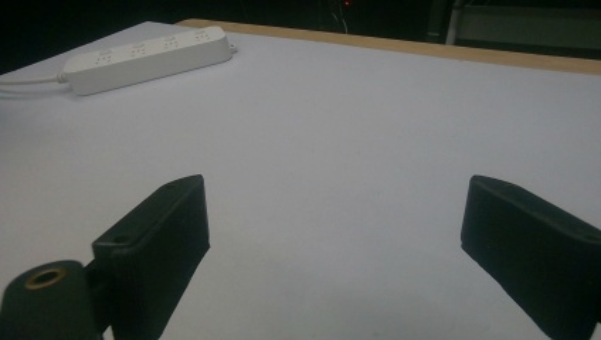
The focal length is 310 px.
Question: In this picture, how far from the camera is point <369, 125> (centimeters)?
Answer: 28 centimetres

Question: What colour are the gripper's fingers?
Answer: The gripper's fingers are a dark, blackish green.

Question: At what distance from the camera does point <257, 254> appear (centimeters)?
Answer: 19 centimetres

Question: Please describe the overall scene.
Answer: Two dark gripper fingers are held apart over a pale, mostly empty work surface. A power strip with several sockets lies towards the upper left, with its cord running off to the left. The background beyond the far edge of the surface is dark.

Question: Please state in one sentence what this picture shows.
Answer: The picture shows an open gripper above a largely bare table on which a power strip has been placed.

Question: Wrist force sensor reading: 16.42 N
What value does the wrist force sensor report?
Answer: The wrist force sensor reports 16.42 N.

